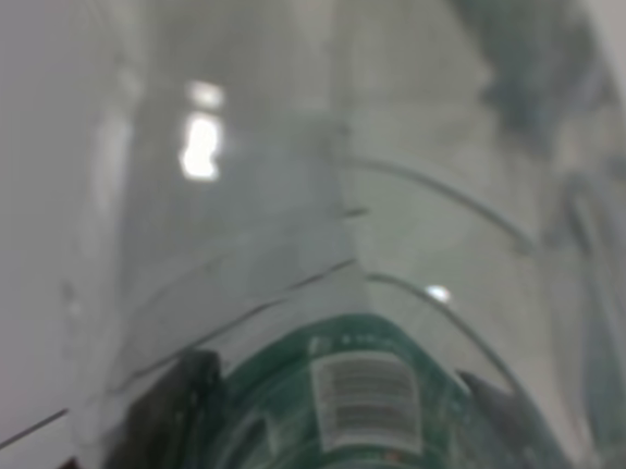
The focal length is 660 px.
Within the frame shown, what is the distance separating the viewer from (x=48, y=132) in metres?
0.241

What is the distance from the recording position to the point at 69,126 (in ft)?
0.796

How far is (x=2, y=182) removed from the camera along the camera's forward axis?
0.780 feet

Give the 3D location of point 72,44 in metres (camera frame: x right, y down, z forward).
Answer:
(-0.086, -0.068, 0.240)

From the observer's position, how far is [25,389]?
24.9 cm

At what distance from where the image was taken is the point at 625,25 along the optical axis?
20.6 centimetres

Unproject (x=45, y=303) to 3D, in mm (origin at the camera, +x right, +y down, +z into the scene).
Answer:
(-98, 25, 246)

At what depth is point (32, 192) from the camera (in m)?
0.241

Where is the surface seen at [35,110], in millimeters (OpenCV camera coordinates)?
(-99, -44, 239)

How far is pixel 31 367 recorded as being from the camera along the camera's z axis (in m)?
0.248

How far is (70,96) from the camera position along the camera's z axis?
0.793ft

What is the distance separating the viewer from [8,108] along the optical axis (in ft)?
0.772
